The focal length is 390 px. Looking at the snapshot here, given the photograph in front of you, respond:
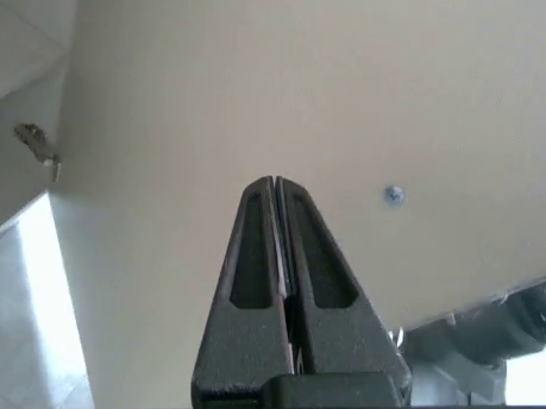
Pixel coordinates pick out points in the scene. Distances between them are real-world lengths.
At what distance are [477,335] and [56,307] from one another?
0.63 m

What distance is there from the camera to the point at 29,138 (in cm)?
50.6

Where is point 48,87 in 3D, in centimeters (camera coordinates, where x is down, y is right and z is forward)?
(-14.4, -27.7, 45.5)

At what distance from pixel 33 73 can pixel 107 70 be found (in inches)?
3.28

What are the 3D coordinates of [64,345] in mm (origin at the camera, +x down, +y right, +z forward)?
(238, -352, 620)

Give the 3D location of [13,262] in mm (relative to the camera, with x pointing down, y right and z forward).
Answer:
(97, -436, 612)

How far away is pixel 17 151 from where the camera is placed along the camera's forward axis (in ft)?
1.79

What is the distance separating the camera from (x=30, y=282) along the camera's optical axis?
616 mm

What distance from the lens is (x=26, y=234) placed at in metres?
0.64

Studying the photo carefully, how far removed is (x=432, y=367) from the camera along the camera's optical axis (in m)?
0.45

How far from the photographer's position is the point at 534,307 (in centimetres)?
39.8

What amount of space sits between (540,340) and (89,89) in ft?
1.78

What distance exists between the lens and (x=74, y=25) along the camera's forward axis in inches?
15.77

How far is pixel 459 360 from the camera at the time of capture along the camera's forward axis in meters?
0.44

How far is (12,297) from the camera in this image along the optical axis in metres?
0.59
